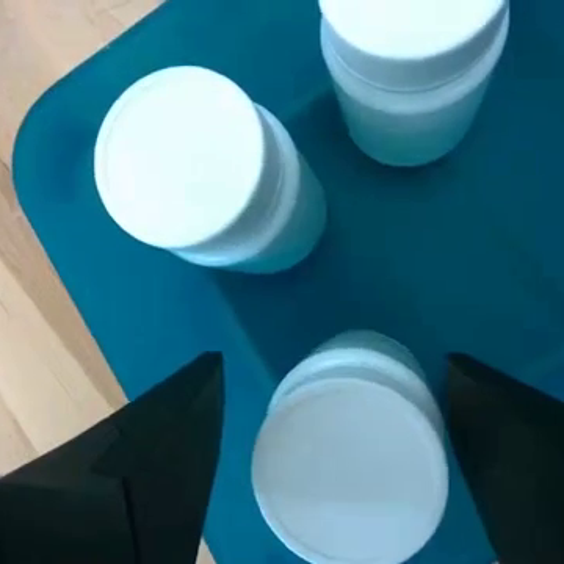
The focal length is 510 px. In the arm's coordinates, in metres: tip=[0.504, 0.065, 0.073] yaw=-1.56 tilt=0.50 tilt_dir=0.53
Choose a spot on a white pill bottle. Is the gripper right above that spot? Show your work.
White pill bottle: pixel (351, 461)
Spot straight below the gripper: (336, 375)
Error right in the image ≈ 0.006 m
Error up in the image ≈ -0.013 m
Image right, in the arm's axes = (cos(yaw), sin(yaw)) = (cos(-1.56), sin(-1.56)) = (0.011, -1.000)
Image up, in the arm's axes = (-sin(yaw), cos(yaw)) = (1.000, 0.011)
Move = error right × image right + error up × image up = 0.006 × (0.011, -1.000) + (-0.013) × (1.000, 0.011) = (-0.013, -0.006) m
Target = tip + move = (0.504, 0.065) + (-0.013, -0.006) = (0.491, 0.059) m
Distance to move = √((-0.013)² + (-0.006)²) = 0.014 m
Lined up (within 0.02 m)? 0.014 < 0.02, so yes
